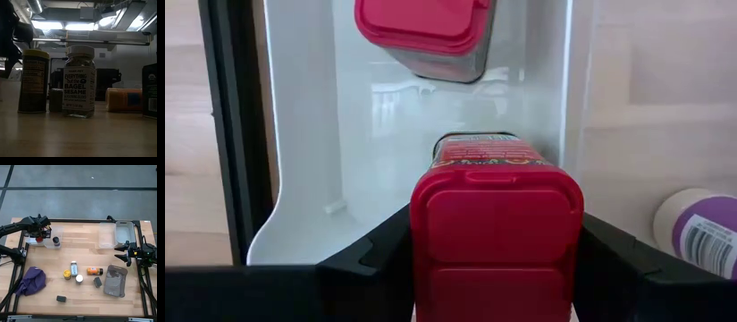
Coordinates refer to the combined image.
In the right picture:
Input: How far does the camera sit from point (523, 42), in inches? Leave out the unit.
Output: 7.3
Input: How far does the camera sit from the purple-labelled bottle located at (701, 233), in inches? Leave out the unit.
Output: 6.0
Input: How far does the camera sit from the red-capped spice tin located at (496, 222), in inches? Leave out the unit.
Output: 2.9
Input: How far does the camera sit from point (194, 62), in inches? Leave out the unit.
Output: 8.2
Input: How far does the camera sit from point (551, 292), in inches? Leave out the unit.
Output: 3.1
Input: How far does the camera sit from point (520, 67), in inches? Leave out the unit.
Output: 7.4
